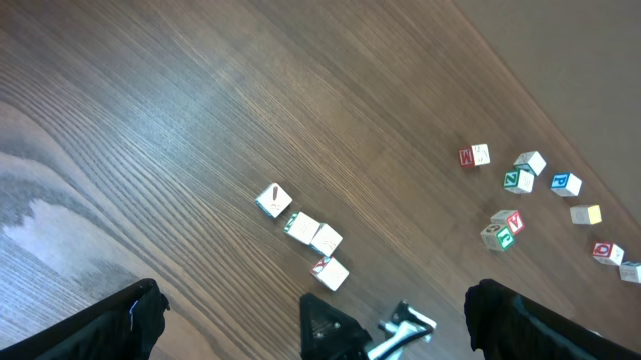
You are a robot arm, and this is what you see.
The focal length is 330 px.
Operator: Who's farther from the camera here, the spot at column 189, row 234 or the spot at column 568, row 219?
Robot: the spot at column 568, row 219
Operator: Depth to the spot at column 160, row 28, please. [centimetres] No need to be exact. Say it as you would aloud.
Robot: thirty-nine centimetres
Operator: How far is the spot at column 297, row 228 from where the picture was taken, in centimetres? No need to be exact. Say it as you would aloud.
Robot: thirty-nine centimetres
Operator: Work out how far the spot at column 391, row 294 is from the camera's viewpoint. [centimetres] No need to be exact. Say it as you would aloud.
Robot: forty-five centimetres
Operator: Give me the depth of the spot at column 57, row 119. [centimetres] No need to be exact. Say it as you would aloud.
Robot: thirty-five centimetres
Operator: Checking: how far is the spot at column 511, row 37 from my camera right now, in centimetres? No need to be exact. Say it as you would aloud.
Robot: fifty-seven centimetres
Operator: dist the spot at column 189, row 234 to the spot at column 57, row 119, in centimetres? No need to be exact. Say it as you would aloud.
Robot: nineteen centimetres
